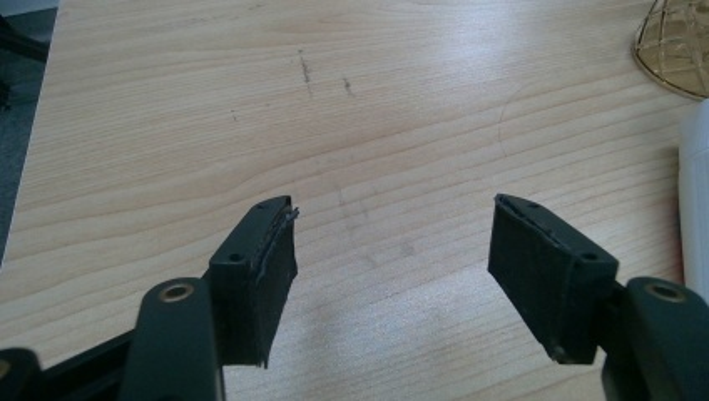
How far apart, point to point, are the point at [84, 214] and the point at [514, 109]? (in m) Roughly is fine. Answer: 0.21 m
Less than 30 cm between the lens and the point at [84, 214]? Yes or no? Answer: yes
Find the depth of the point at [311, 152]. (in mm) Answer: 176 mm
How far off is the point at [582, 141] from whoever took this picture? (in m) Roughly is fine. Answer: 0.18 m
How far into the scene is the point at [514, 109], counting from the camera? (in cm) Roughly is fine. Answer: 19 cm
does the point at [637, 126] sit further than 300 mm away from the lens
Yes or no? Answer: no
